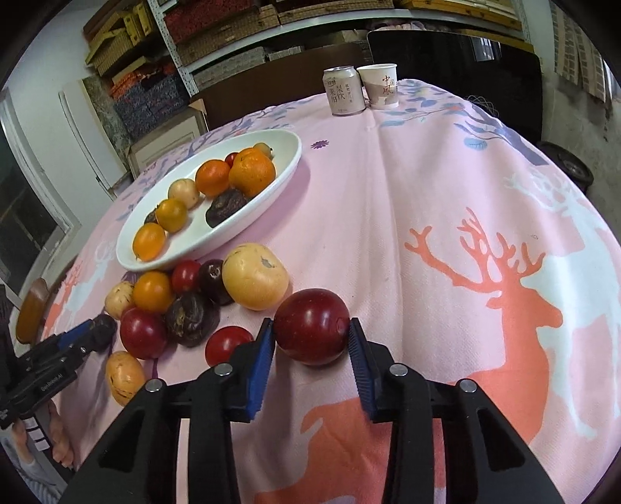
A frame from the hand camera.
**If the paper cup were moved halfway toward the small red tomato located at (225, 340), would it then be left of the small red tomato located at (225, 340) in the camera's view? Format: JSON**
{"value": "no"}

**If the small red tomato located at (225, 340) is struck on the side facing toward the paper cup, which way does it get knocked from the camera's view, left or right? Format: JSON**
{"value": "left"}

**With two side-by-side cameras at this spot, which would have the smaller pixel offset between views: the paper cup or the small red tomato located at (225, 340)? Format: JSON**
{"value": "the paper cup"}

